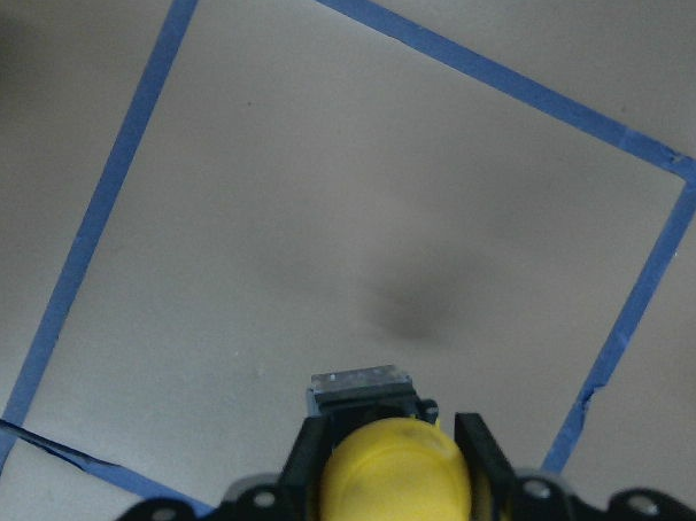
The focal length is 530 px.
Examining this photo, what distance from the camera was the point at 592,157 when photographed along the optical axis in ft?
0.785

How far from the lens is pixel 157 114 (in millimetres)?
238

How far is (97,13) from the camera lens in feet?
0.764

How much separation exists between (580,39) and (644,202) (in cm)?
7.8

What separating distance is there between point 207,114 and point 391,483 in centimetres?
17.6

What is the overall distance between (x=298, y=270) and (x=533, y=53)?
0.143m

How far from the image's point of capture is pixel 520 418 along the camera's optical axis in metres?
0.251

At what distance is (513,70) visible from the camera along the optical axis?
0.235m

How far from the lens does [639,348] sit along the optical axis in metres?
0.248

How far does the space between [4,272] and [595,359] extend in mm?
276

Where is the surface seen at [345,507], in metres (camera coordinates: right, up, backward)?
(-0.001, -0.060, -0.131)

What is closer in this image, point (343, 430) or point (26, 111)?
point (343, 430)

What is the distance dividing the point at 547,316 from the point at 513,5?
14.0 centimetres

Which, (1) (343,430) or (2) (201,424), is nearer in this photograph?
(1) (343,430)

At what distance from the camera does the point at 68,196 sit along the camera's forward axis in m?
0.241

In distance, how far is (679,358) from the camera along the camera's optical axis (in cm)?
24.8

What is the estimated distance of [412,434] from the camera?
140 mm

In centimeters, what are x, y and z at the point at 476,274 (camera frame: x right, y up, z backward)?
(5.9, -0.7, -24.5)

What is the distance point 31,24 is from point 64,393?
0.167m

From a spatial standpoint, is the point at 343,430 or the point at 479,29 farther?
the point at 479,29

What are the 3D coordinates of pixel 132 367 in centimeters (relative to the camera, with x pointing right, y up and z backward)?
(-10.0, -5.0, -25.0)
